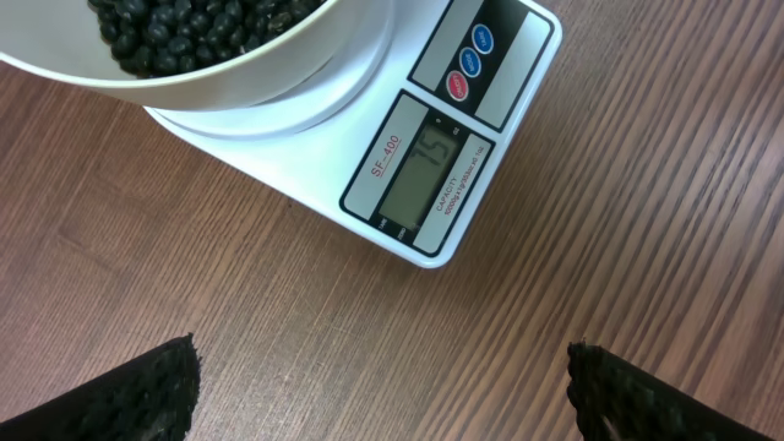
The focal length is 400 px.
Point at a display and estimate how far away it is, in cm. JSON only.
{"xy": [434, 151], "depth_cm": 20.1}
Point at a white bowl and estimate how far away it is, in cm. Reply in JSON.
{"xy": [53, 44], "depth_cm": 15.1}
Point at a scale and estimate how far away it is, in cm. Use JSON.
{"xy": [380, 141], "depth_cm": 19.8}
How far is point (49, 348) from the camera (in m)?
0.211
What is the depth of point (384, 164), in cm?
19.8
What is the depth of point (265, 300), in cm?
21.4
